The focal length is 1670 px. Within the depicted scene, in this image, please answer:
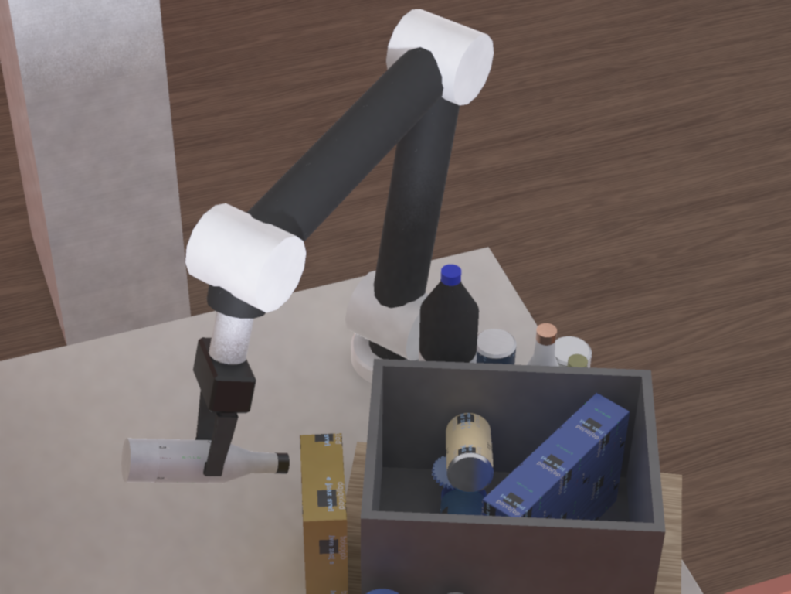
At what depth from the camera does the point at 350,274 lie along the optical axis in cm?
380.8

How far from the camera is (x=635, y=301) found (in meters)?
3.749

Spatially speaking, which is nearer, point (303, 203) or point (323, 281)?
point (303, 203)

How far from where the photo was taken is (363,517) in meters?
2.204

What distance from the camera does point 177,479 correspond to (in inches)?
90.99

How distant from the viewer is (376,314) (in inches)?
103.61

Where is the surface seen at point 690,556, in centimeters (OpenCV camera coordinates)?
(56.6, 49.8, 321.3)

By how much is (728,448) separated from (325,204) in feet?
4.798

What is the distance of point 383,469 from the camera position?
8.389 ft

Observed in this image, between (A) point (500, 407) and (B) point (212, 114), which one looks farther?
(B) point (212, 114)

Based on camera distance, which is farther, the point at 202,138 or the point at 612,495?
the point at 202,138

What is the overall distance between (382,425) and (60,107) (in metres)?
1.098

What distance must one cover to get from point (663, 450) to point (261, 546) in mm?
1220

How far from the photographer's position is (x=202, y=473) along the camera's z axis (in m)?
2.315

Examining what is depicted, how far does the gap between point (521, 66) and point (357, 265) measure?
904mm

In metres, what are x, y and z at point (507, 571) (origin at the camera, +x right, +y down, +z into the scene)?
(0.151, 0.371, 2.263)

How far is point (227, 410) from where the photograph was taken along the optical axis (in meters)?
2.246

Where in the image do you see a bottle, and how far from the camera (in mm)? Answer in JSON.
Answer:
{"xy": [191, 462], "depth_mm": 2306}
